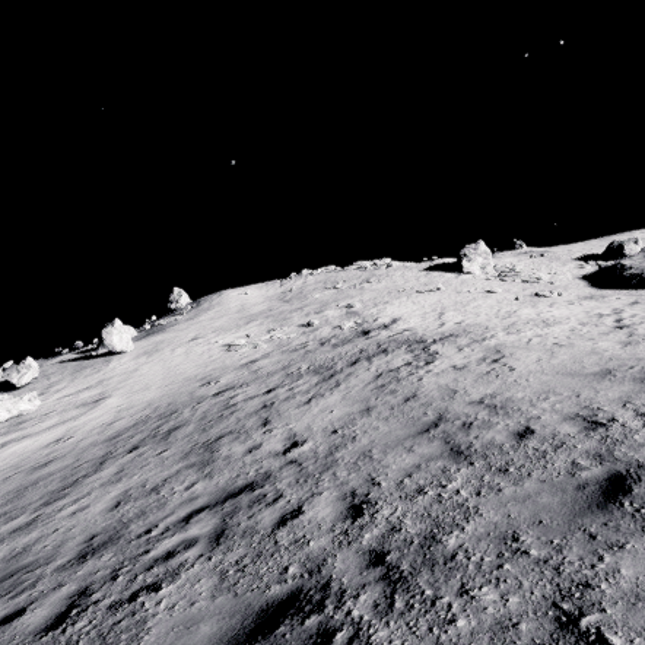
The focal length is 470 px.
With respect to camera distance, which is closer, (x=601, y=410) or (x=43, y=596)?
(x=43, y=596)

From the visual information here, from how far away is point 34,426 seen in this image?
19938mm

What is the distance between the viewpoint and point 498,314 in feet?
89.5

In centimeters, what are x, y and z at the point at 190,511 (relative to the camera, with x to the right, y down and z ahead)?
(-241, 345, 804)

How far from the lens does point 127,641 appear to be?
463 centimetres

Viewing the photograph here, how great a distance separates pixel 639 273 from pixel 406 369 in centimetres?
2912

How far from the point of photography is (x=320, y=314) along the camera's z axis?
121 ft

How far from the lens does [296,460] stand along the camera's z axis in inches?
372

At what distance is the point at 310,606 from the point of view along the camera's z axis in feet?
14.8

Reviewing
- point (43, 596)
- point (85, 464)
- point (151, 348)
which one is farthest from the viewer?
point (151, 348)

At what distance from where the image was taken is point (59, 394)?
24962mm

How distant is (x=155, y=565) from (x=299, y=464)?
351 cm

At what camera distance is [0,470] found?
14.9m

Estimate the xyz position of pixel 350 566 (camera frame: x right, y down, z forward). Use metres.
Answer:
(0.31, 2.77, 5.13)

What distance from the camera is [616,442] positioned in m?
6.88

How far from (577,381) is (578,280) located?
34.9 meters

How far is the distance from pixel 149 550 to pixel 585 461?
6.42 m

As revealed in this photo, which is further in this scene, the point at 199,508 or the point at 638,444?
the point at 199,508

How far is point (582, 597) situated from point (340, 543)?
2743 mm

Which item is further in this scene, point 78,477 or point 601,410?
point 78,477

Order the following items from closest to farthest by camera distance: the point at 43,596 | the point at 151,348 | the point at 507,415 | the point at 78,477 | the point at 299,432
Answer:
the point at 43,596 < the point at 507,415 < the point at 299,432 < the point at 78,477 < the point at 151,348

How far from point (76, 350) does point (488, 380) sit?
179 ft

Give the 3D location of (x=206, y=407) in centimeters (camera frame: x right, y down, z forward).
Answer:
(-419, 310, 1620)
